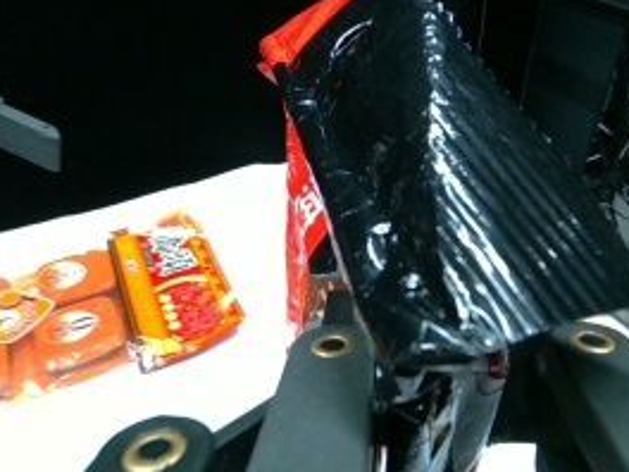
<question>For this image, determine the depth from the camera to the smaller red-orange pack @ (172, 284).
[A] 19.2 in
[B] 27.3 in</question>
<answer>A</answer>
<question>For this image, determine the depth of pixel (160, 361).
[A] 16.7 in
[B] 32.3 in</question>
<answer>A</answer>
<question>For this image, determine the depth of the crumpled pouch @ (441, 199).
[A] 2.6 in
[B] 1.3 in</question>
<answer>A</answer>
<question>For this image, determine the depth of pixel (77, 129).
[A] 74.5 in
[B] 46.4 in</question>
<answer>B</answer>
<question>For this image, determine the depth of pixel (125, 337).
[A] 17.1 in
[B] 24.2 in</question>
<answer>A</answer>
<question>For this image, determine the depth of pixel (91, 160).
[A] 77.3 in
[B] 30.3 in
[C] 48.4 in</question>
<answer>C</answer>
